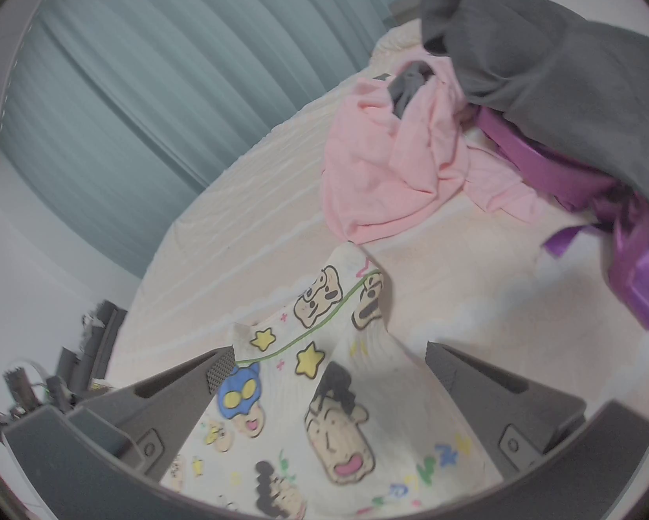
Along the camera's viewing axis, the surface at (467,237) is 12 cm out.
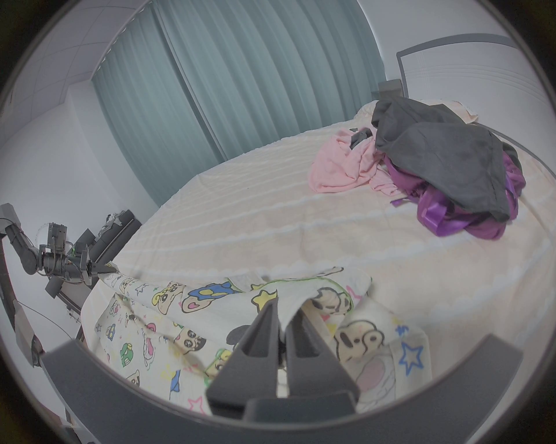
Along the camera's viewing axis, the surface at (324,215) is 24 cm out.
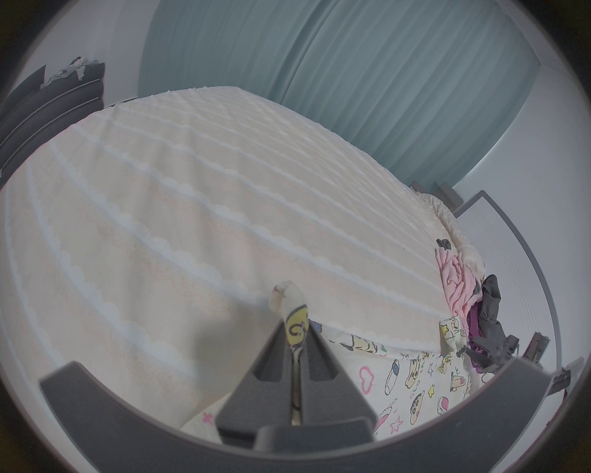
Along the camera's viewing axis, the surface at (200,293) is 12 cm out.
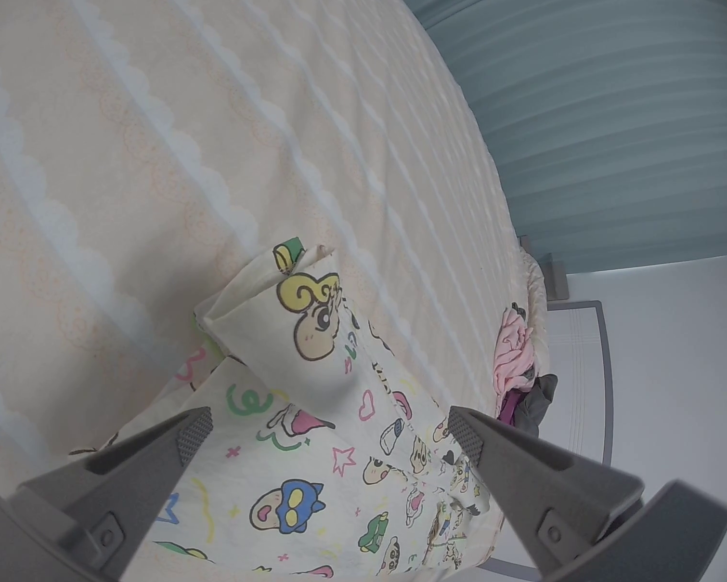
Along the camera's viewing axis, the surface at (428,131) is 40 cm out.
